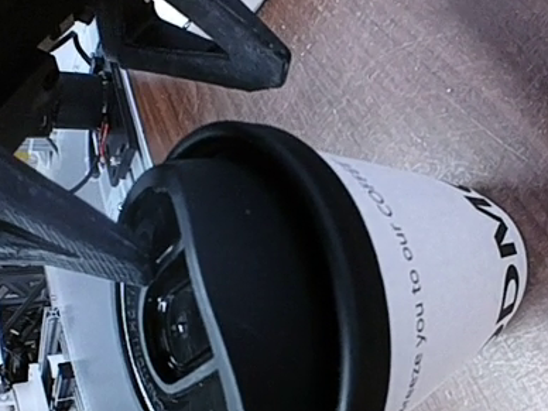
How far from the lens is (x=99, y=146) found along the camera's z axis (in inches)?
20.61

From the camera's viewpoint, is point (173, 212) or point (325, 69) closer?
point (173, 212)

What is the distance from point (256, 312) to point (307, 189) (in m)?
0.024

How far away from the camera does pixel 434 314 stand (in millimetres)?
92

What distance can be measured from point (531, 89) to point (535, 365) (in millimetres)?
101

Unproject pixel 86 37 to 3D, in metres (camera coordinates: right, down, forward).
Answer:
(-0.246, -0.219, 0.570)

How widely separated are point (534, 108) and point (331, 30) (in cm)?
11.9

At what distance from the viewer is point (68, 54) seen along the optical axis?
1.996ft

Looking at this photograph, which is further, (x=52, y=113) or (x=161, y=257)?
(x=52, y=113)

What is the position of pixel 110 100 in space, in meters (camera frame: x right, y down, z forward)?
(-0.174, -0.112, 0.485)

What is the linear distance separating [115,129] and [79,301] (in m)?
0.304

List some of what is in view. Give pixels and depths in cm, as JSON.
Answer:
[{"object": "black lid", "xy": [283, 294], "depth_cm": 7.6}]

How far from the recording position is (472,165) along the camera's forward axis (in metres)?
0.173

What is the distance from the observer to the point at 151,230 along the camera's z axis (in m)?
0.099

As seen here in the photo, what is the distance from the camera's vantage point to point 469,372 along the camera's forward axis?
0.172m

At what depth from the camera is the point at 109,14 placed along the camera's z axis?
0.145 m

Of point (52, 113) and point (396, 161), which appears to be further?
point (52, 113)

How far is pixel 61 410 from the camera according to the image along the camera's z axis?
844mm
